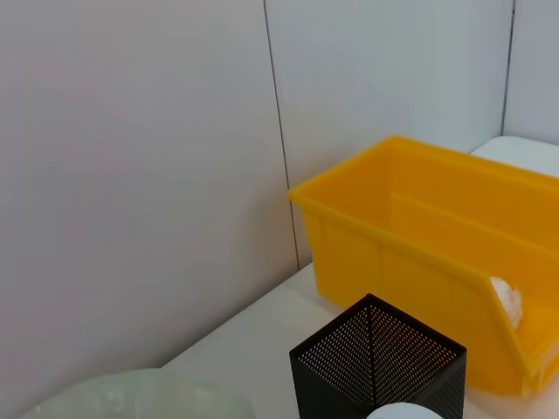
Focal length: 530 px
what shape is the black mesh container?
It's a square-sided, open-topped box.

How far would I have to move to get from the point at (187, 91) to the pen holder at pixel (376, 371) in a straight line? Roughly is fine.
25 cm.

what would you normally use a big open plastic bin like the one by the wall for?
Storing or carrying loose items.

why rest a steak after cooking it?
So it keeps more of its juices when cut.

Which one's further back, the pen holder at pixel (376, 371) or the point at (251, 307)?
The point at (251, 307).

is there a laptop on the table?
No, no laptop in view.

